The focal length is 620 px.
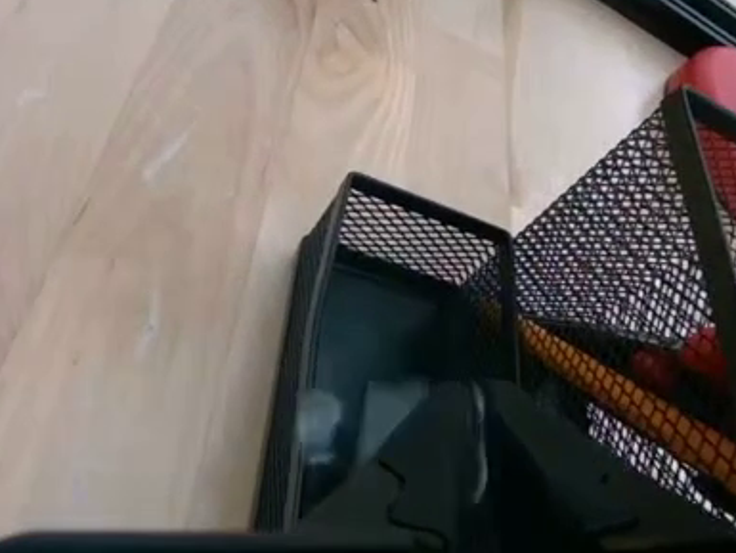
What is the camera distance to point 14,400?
0.140m

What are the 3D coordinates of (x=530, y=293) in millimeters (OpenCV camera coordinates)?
(46, 5, 173)

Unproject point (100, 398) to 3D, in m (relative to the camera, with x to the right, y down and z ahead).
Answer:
(-0.062, 0.029, 0.147)

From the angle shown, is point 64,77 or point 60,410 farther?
point 64,77

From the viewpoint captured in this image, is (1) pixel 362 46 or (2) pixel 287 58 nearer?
(2) pixel 287 58

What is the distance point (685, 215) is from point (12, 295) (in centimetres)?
15.3

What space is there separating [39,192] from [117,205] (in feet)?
0.061

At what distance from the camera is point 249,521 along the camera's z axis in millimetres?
147

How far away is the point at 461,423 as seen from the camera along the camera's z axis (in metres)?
0.085

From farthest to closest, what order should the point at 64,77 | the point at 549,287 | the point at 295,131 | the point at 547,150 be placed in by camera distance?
the point at 547,150
the point at 295,131
the point at 64,77
the point at 549,287

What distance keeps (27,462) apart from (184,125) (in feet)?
0.352

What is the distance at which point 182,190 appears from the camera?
0.185m

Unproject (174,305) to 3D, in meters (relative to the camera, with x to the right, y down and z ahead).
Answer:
(-0.050, 0.008, 0.166)

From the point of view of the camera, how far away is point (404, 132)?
242 mm

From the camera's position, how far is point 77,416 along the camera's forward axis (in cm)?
14.3

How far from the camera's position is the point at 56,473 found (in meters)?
0.136

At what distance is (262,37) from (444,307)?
120 millimetres

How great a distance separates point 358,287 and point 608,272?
77 mm

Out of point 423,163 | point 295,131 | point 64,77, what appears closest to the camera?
point 64,77

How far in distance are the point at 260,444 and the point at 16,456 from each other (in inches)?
2.09

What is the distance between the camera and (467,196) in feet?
0.787

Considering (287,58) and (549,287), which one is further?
(287,58)

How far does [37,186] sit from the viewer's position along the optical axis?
166 mm
